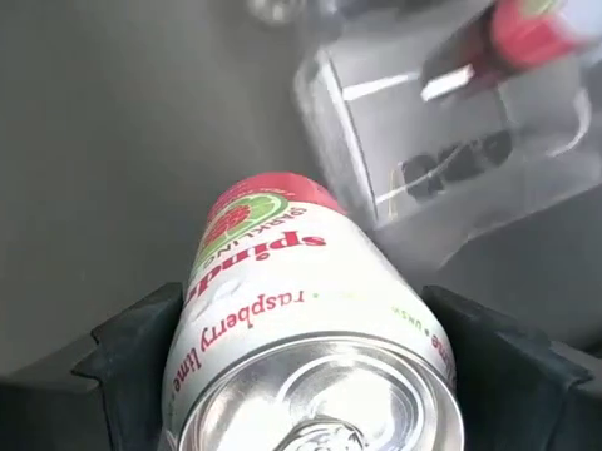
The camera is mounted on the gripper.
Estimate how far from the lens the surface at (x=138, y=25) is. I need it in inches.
11.4
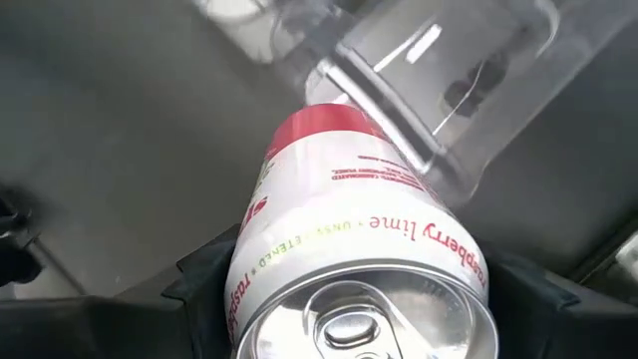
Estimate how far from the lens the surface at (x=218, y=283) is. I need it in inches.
2.9
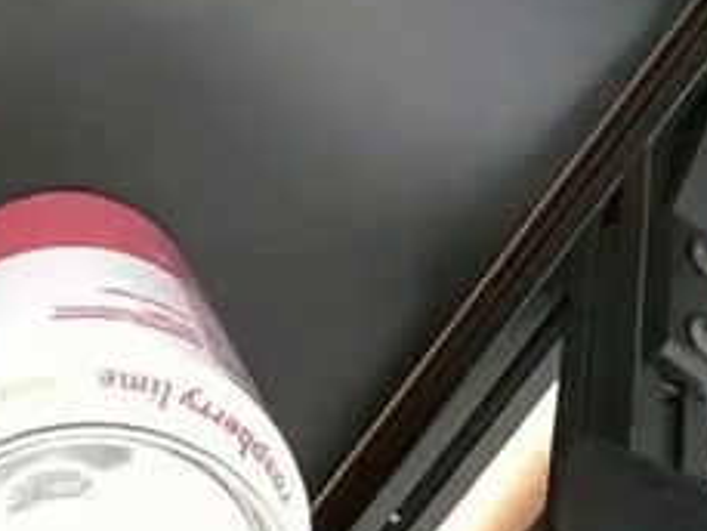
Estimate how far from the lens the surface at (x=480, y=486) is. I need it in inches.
11.0
